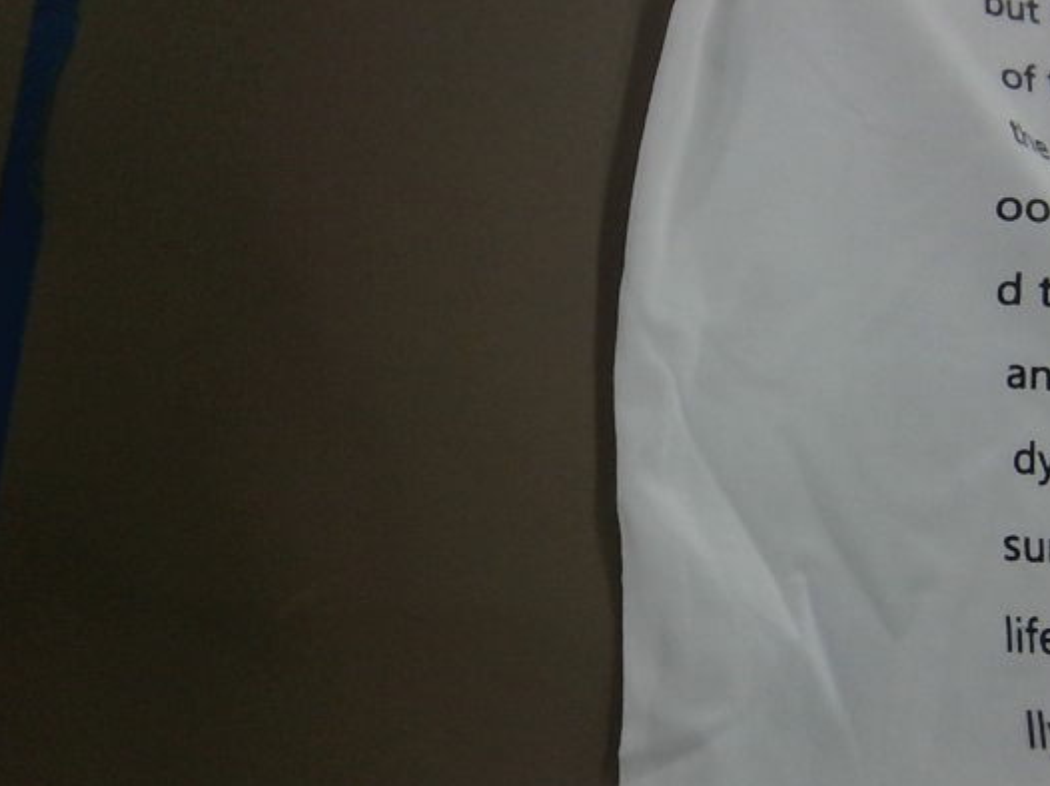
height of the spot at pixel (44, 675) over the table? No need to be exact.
It's 0 inches up.

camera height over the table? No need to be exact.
It's 8 inches up.

